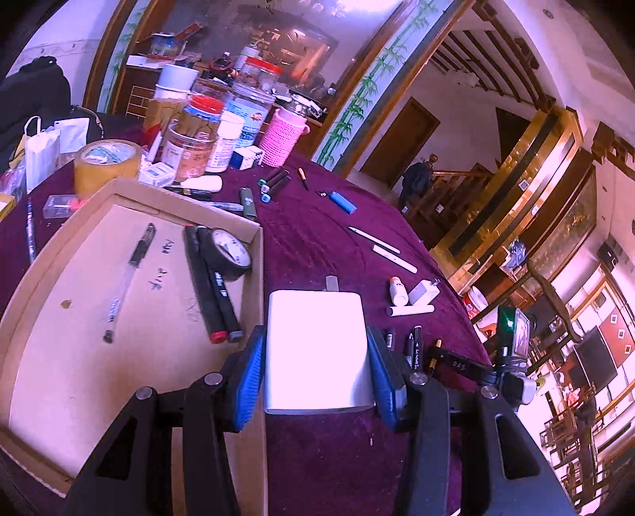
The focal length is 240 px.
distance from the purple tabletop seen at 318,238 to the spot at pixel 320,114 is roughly 104.7cm
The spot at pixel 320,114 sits 112.6cm from the camera.
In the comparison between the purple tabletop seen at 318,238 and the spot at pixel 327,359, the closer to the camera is the spot at pixel 327,359.
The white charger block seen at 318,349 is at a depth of 10.1cm.
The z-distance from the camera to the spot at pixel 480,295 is 225.3cm.
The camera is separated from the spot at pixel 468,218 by 203.5cm.
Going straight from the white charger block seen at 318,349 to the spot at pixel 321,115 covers 133.7cm.
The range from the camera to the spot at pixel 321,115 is 113.2cm.
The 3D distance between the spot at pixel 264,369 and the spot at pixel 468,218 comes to 252.2cm.
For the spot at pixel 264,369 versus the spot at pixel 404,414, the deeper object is the spot at pixel 264,369.
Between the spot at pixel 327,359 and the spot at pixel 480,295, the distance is 283.4cm.
